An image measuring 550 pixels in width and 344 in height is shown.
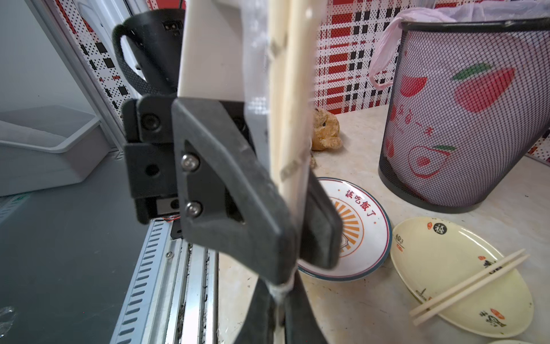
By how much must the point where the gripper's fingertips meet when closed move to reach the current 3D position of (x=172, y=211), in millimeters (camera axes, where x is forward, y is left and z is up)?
(21, 63, 27)

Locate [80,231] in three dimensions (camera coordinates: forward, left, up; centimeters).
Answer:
(38.3, 39.2, -11.5)

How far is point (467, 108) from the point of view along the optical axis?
0.829 ft

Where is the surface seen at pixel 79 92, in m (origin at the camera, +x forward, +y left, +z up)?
(0.542, 0.558, 0.202)

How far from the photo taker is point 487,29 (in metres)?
0.20

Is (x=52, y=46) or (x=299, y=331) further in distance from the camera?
(x=52, y=46)

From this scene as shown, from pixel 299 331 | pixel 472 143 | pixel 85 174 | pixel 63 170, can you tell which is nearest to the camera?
pixel 299 331

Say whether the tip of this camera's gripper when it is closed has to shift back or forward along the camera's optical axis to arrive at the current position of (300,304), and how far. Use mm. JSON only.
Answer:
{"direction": "back", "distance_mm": 25}

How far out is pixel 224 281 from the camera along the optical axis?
29.2 centimetres

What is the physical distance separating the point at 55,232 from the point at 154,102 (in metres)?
0.51

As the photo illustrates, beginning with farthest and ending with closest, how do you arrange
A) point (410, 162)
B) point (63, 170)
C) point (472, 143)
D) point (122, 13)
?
point (63, 170) → point (410, 162) → point (472, 143) → point (122, 13)

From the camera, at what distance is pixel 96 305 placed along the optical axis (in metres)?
0.28

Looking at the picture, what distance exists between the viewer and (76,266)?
0.33 m

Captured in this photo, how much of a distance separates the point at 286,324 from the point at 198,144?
0.07m

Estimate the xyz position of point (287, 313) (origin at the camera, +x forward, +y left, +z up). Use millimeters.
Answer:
(69, -4, -48)

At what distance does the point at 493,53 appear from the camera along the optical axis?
0.21 metres

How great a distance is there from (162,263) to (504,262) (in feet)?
1.67

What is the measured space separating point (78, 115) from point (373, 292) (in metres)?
0.84

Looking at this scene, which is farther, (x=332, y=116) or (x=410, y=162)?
(x=332, y=116)

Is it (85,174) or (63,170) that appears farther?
(85,174)

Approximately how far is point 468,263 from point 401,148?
0.19m

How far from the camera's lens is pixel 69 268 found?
1.063 feet

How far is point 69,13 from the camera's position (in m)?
0.45

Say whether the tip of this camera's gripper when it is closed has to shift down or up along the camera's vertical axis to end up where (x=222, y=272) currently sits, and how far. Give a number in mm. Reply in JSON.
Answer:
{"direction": "down", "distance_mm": 101}

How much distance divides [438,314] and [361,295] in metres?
0.09

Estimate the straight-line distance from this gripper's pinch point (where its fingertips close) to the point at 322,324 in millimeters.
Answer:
202

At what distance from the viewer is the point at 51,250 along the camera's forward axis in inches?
13.96
